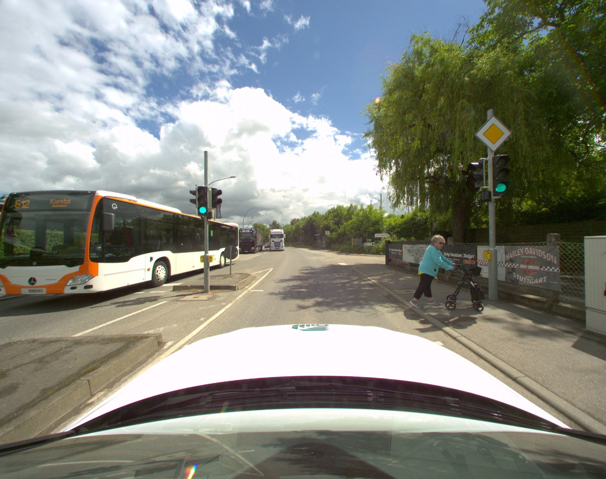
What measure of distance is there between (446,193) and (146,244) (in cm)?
1610

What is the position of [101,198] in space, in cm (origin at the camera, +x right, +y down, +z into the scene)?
(-546, -104, 602)

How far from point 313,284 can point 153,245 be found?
603 cm

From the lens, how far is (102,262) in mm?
5945

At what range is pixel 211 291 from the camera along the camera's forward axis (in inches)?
271

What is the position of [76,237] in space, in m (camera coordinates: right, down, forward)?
(-7.62, -0.02, 7.49)

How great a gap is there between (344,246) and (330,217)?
11.9 m

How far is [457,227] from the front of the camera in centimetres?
1581

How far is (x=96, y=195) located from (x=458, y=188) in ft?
55.4

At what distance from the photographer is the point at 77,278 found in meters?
5.73

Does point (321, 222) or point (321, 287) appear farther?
point (321, 222)

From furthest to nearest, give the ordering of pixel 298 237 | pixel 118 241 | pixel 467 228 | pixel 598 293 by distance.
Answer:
pixel 298 237
pixel 467 228
pixel 118 241
pixel 598 293

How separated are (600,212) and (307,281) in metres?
16.1

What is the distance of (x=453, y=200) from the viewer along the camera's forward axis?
15.0 m

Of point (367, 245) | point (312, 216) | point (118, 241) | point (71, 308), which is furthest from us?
point (312, 216)

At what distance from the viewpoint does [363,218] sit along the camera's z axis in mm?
32368

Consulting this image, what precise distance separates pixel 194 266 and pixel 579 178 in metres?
21.5

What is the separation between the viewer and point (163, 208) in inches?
346

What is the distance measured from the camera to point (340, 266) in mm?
13723

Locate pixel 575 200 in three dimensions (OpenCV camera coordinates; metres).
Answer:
(16.65, -2.29, 14.10)

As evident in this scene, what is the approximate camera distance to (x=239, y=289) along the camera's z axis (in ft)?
23.5

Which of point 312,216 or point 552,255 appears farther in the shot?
point 312,216

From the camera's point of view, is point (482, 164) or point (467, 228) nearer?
point (482, 164)
